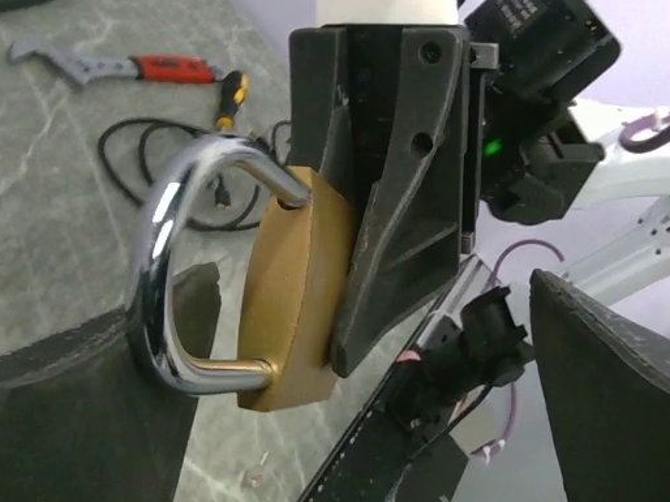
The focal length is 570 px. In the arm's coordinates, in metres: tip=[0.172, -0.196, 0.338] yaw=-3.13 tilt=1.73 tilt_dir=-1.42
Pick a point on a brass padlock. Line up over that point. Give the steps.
Brass padlock: at (291, 288)
Spot straight below the gripper: (321, 325)
Offset right in the image ≈ -0.016 m
Offset up in the image ≈ -0.002 m
Image right, in the arm's axes = (cos(yaw), sin(yaw)) = (cos(-3.13), sin(-3.13)) = (-1.000, -0.012)
Image up, in the arm's axes = (-sin(yaw), cos(yaw)) = (0.012, -1.000)
Move = offset right × image right + offset up × image up = -0.016 × (-1.000, -0.012) + (-0.002) × (0.012, -1.000) = (0.016, 0.002) m
Target = tip + move = (0.172, -0.196) + (0.016, 0.002) = (0.188, -0.194) m
Length of the move = √(0.016² + 0.002²) = 0.016 m
Lined up to begin with (within 0.02 m)? 0.016 < 0.02, so yes
